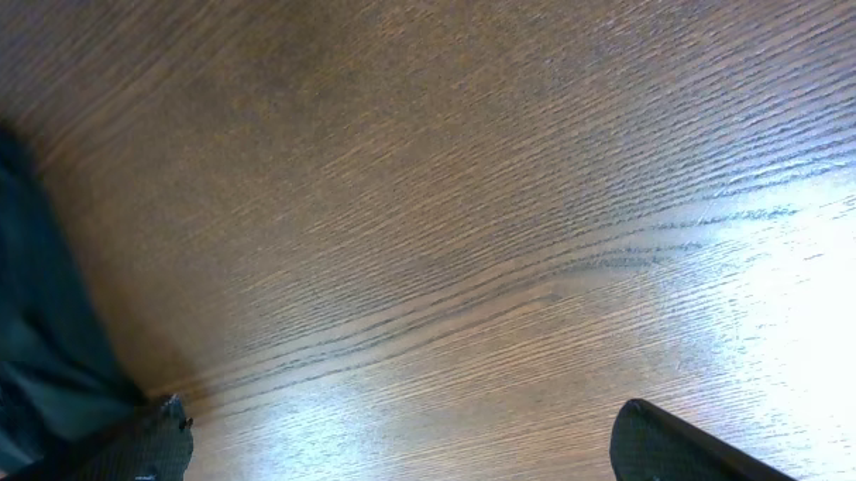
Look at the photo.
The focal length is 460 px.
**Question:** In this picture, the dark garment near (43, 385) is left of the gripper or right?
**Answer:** left

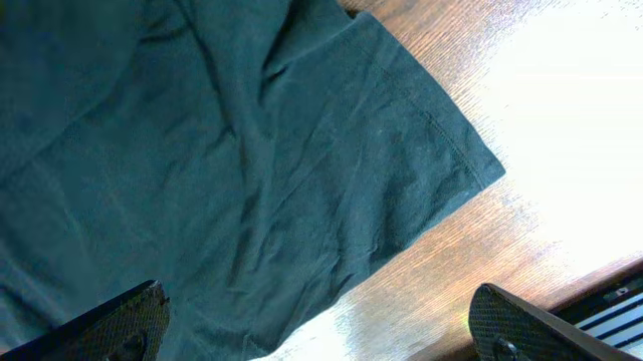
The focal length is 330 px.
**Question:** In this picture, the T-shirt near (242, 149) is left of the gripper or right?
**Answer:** left

